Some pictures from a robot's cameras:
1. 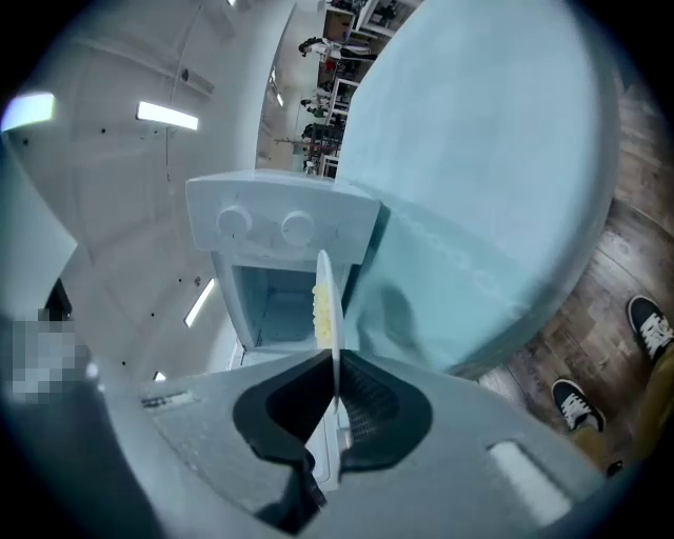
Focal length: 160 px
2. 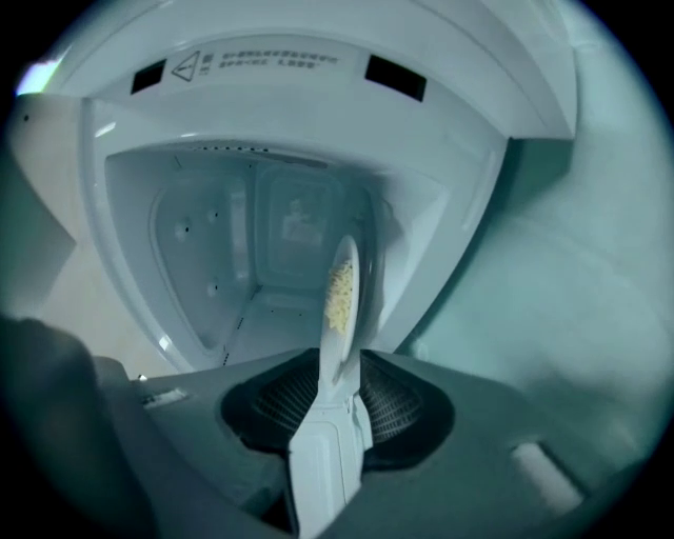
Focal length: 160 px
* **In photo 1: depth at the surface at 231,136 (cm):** 233.9
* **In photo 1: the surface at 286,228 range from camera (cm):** 17.0
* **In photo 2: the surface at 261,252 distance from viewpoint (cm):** 31.9
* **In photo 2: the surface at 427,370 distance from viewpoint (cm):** 6.2
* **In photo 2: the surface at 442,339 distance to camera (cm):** 9.7
